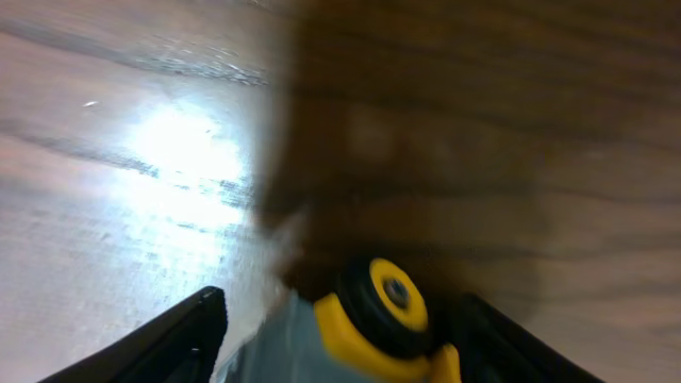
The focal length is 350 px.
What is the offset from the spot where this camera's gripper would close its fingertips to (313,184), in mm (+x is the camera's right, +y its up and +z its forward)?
(-7, 36, 12)

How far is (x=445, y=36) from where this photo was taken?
3.42 inches

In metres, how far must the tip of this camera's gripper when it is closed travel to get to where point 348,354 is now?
0.010

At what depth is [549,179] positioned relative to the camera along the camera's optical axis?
0.108 meters

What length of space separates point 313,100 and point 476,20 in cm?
4.6

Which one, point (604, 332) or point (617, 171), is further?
point (604, 332)

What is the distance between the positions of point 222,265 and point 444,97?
0.092m

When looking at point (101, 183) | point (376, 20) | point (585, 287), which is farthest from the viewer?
point (585, 287)

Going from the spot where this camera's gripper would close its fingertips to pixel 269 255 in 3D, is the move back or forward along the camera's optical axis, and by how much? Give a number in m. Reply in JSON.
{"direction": "forward", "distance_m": 0.026}

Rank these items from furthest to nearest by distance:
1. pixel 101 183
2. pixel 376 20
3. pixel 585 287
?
pixel 585 287, pixel 101 183, pixel 376 20

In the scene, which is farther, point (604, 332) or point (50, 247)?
point (604, 332)

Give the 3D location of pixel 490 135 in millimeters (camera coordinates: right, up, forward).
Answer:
(44, 16, 100)

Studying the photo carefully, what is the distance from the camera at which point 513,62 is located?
9.0 centimetres

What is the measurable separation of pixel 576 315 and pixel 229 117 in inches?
5.96

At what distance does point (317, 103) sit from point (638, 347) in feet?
0.568

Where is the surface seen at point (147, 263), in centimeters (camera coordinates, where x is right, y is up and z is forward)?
(-6.7, -2.6, 12.1)

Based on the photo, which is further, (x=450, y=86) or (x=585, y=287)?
(x=585, y=287)

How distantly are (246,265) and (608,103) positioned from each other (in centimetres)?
12.3

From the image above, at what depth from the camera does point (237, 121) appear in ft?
0.318

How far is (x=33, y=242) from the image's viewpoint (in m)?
0.116

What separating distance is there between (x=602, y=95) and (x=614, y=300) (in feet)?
0.288

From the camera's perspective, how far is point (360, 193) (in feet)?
0.357

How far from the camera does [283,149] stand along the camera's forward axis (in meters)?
0.101

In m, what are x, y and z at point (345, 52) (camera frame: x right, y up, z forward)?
(0.002, 0.035, 0.088)

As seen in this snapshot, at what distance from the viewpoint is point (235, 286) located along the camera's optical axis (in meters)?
0.128

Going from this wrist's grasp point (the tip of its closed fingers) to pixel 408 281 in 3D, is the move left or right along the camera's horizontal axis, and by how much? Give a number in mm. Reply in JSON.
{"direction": "right", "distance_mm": 23}

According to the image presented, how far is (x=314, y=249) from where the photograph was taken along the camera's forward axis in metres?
0.120
